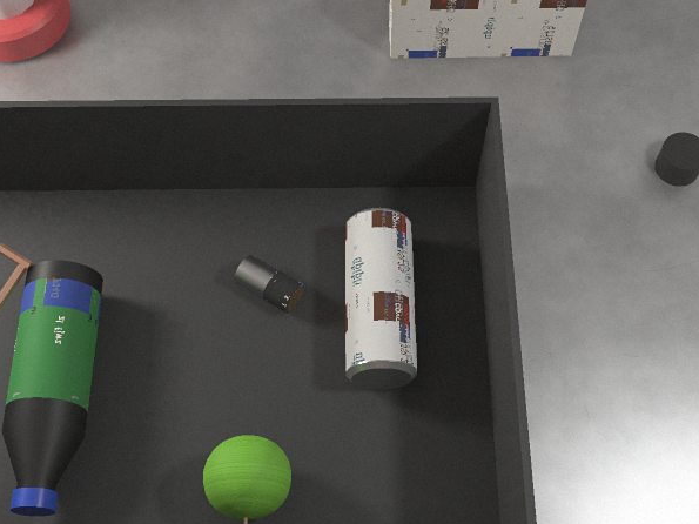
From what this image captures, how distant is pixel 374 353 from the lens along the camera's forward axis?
70.9 cm

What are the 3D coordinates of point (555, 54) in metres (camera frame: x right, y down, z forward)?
(0.188, -0.190, 0.898)

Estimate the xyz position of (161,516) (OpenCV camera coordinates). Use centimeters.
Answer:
(-13.5, 18.3, 70.9)

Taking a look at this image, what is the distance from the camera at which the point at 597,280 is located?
0.80 metres

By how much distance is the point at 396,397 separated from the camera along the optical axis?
748 mm

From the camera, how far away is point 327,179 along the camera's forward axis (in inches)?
32.40

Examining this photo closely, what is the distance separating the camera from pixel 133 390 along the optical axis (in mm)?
754

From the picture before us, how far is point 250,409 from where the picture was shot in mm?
745

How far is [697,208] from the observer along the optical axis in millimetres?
824

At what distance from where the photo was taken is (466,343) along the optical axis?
0.77 metres

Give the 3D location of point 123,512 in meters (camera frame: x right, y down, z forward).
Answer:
(-0.163, 0.181, 0.711)

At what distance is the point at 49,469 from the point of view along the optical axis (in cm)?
68.6
